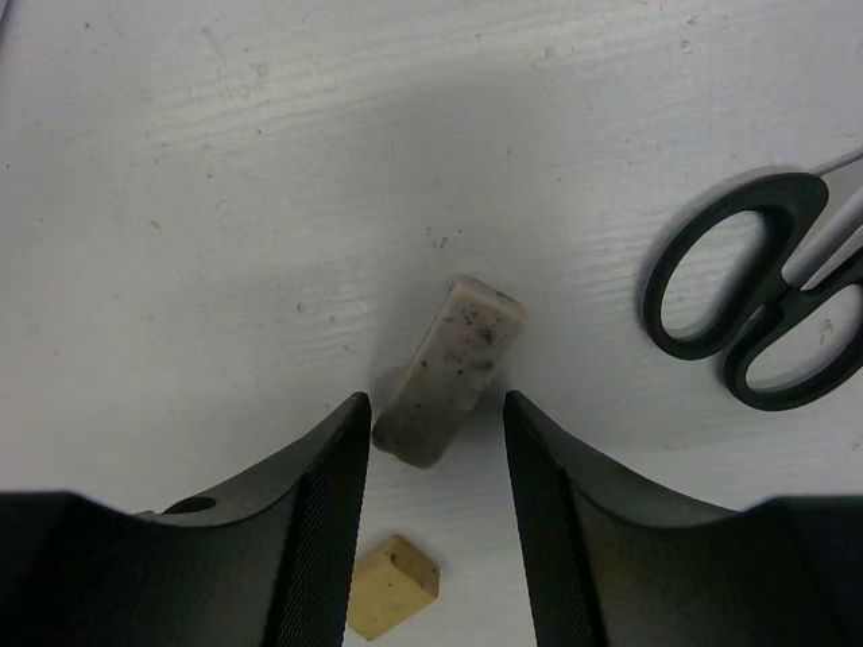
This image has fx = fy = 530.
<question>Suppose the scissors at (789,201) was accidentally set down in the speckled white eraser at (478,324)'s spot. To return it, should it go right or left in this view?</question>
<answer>right</answer>
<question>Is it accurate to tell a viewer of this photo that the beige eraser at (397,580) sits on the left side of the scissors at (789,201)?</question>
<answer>yes</answer>
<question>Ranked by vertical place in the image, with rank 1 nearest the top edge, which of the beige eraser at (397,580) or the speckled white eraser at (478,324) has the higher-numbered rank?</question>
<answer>the beige eraser</answer>
